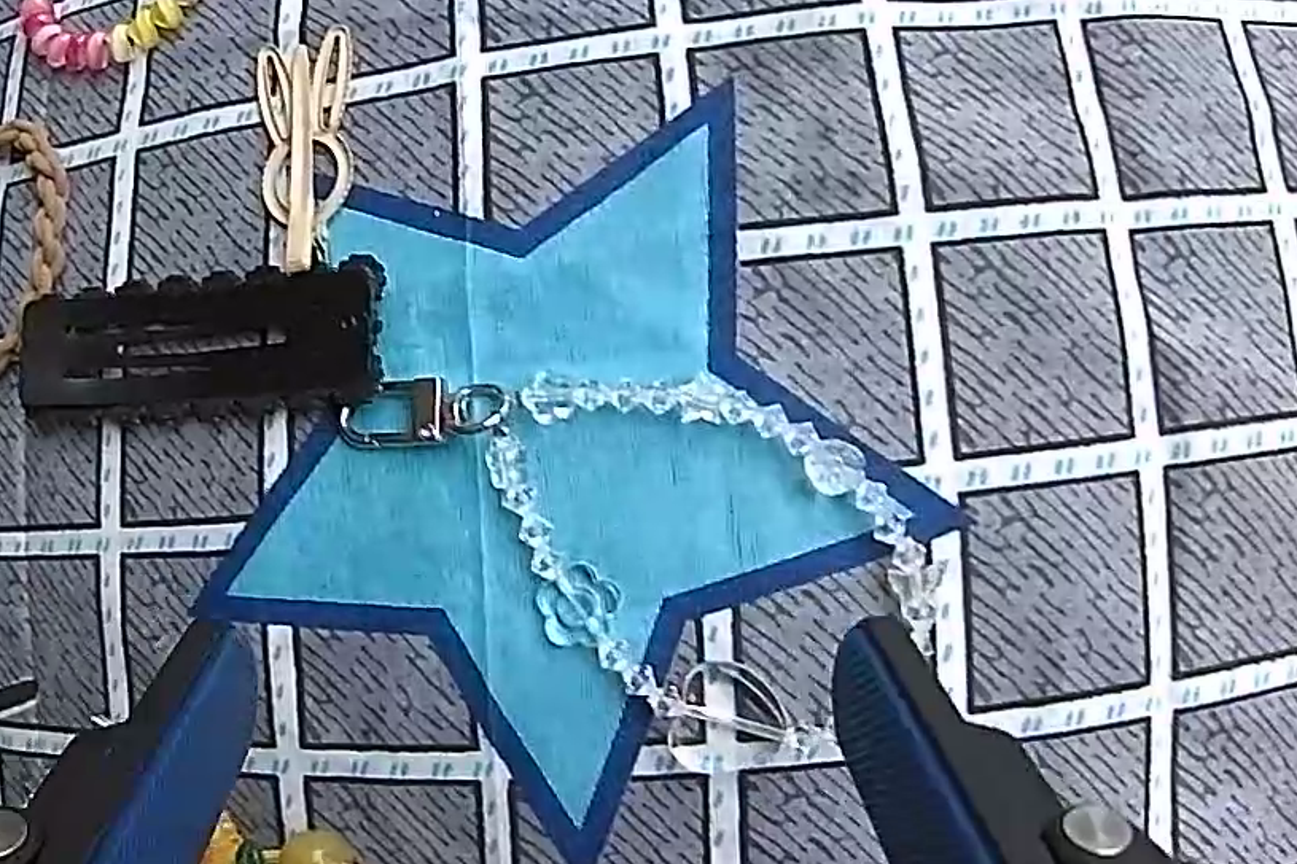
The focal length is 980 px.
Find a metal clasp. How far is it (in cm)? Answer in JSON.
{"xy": [473, 408], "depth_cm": 17.3}
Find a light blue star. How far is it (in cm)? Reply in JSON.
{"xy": [615, 285], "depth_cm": 17.1}
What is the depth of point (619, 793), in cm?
15.7
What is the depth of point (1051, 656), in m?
0.145
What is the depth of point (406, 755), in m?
0.165
